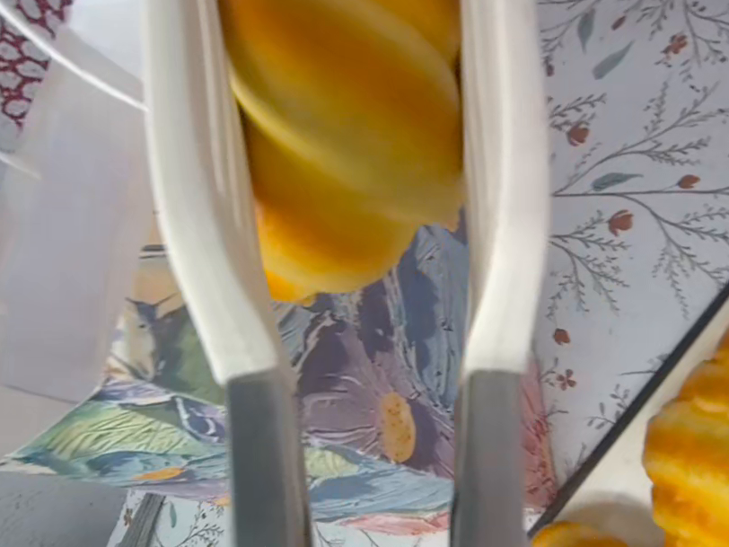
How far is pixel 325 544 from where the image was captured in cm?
43.6

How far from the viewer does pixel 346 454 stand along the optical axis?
8.70 inches

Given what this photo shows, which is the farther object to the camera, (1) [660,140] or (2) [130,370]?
(1) [660,140]

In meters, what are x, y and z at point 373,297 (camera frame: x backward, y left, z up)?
(-0.240, -0.004, -0.010)

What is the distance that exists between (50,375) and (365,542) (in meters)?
0.242

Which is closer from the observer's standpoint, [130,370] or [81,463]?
[130,370]

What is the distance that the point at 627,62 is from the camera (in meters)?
0.406

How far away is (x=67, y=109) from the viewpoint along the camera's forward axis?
31.1 cm

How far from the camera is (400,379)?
244 mm

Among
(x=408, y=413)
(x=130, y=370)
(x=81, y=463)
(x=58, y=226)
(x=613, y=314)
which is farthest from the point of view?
(x=613, y=314)

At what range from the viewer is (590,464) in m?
0.311

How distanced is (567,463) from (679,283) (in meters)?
0.114

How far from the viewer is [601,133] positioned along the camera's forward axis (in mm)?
400

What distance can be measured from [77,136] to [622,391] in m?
0.314

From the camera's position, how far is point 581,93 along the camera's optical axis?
1.385ft

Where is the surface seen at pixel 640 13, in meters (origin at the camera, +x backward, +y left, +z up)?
(-0.413, -0.186, 0.162)

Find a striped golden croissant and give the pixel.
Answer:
(346,54)

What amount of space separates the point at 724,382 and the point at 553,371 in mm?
113
